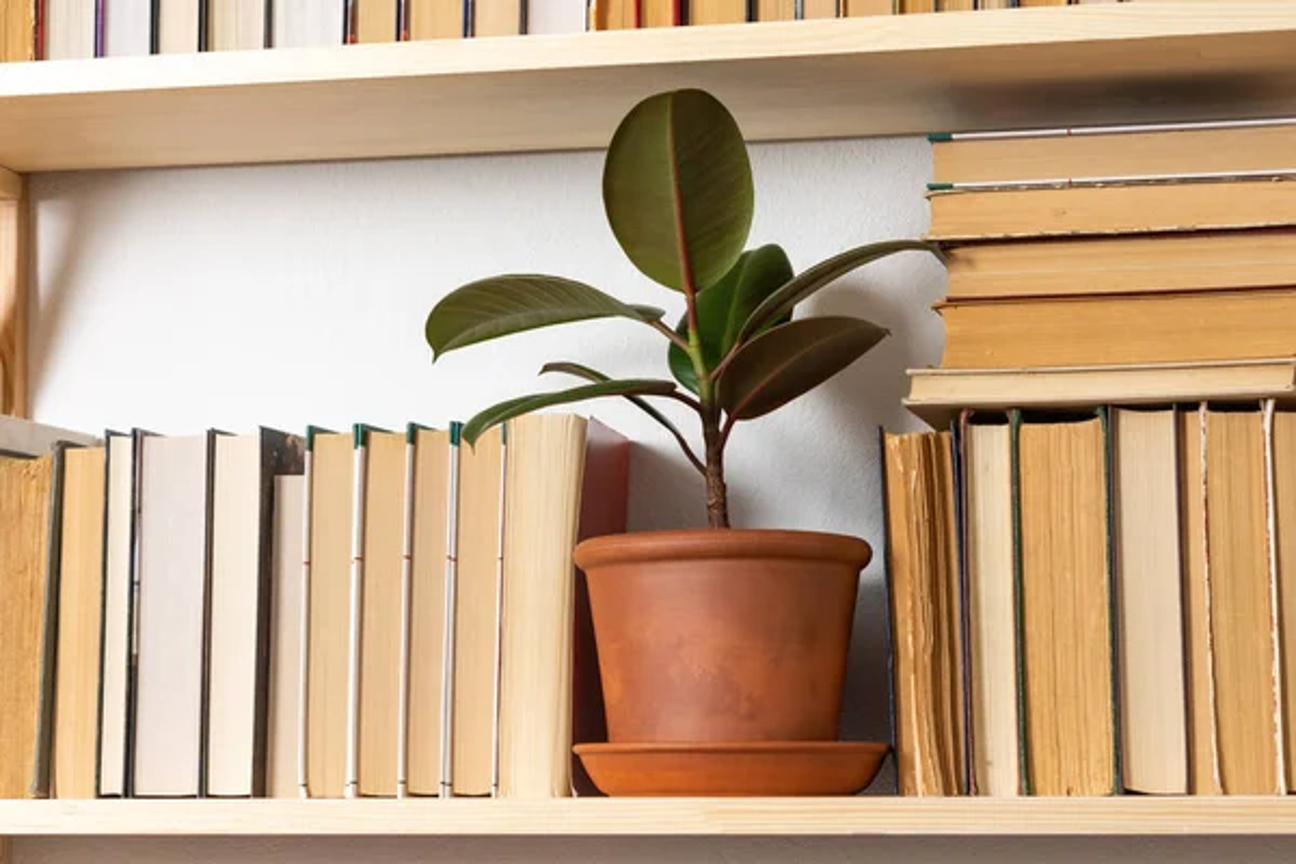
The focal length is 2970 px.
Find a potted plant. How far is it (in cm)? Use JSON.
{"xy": [724, 370], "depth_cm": 163.2}
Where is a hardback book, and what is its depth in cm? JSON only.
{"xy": [1243, 603], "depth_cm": 155.8}
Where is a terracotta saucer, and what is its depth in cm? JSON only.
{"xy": [733, 767], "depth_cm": 156.6}
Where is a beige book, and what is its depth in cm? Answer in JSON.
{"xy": [1152, 603], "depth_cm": 156.8}
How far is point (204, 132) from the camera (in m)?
1.815
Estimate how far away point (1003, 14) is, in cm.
161.5
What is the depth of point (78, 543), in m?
1.680
